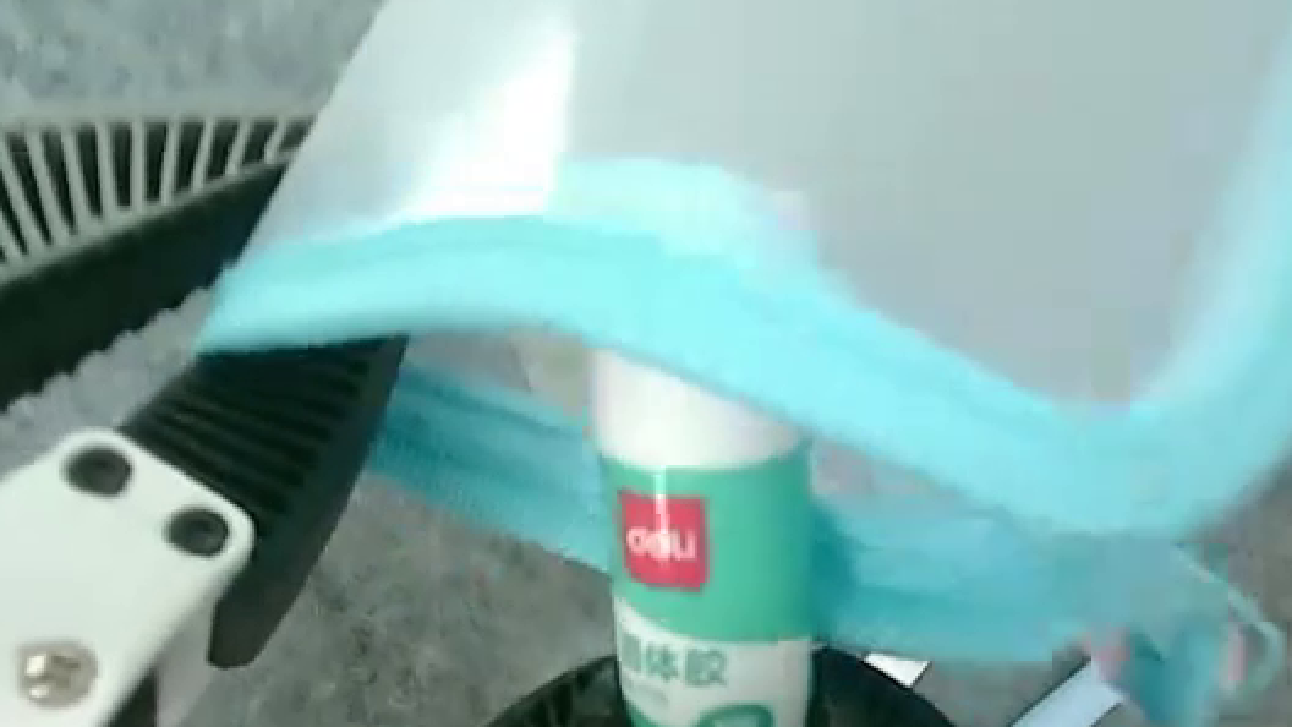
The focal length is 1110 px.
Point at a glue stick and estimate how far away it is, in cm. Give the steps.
Position in the image: (705, 478)
Edges: (623, 685), (808, 668)
Apparent size = sqrt((808 - 623)^2 + (685 - 668)^2) = 186 px
Actual size: about 2.0 cm
Depth = focal length * actual size / apparent size = 1110 * 2.0 / 186 = 11.9 cm
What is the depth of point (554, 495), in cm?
17.0
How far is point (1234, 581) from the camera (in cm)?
25.5
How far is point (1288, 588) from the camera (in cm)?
25.6
